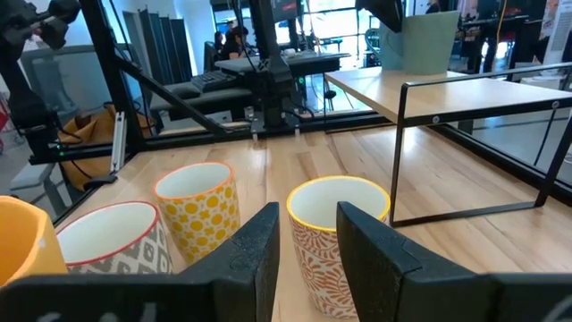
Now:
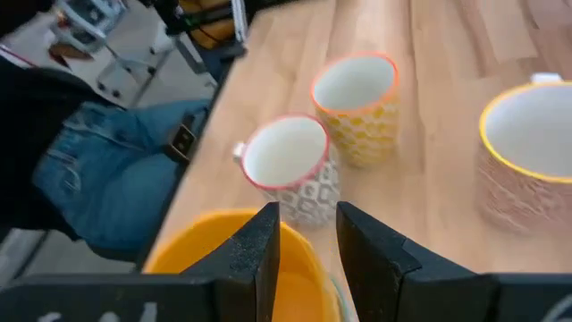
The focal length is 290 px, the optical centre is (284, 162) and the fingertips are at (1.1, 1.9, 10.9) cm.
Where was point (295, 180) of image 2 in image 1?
[105, 254]
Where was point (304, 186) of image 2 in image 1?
[116, 262]
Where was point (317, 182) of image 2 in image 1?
[136, 260]
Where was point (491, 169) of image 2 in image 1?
[297, 235]
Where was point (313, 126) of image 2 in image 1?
[145, 208]
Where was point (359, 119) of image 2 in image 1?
[194, 205]
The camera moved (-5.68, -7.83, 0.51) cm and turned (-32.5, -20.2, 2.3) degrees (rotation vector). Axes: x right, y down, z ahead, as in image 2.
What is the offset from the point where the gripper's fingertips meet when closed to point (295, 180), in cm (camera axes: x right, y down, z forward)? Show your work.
In image 1: (105, 254)
Lens distortion: small
Without the rotation = (105, 254) rotated by (32.5, 20.2, -2.3) degrees = (229, 87)
Parallax in y = 87 - 180 = -93 px
Pixels from centre = 87 - 162 = -75 px
Depth = (focal length * move down - pixels from centre * move ahead) / parallax = (290 * (-7.83) - (-75) * 0.51) / (-93) = (-2270.7 - (-38.25)) / (-93) = -2232.45 / (-93) = 24.0 cm
Right of the camera = (x - centre x) * depth / focal length = (295 - 284) * 24.0 / 290 = 0.9 cm
Down from the camera = (y - centre y) * depth / focal length = (180 - 162) * 24.0 / 290 = 1.5 cm
From the fingertips = (right, down, depth) - fingertips = (0.9, 1.5, 24.0) - (1.1, 1.9, 10.9) = (-0.2, -0.4, 13.1) cm
Between the fingers? no
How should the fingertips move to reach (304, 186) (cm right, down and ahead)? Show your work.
In image 1: (116, 262)
Lens distortion: small
Without the rotation = (116, 262) rotated by (32.5, 20.2, -2.3) degrees = (238, 93)
Parallax in y = 93 - 186 = -93 px
Pixels from centre = 93 - 162 = -69 px
Depth = (focal length * move down - pixels from centre * move ahead) / parallax = (290 * (-7.83) - (-69) * 0.51) / (-93) = (-2270.7 - (-35.19)) / (-93) = -2235.51 / (-93) = 24.0 cm
Right of the camera = (x - centre x) * depth / focal length = (304 - 284) * 24.0 / 290 = 1.7 cm
Down from the camera = (y - centre y) * depth / focal length = (186 - 162) * 24.0 / 290 = 2.0 cm
From the fingertips = (right, down, depth) - fingertips = (1.7, 2.0, 24.0) - (1.1, 1.9, 10.9) = (0.6, 0.1, 13.1) cm
Between the fingers? no
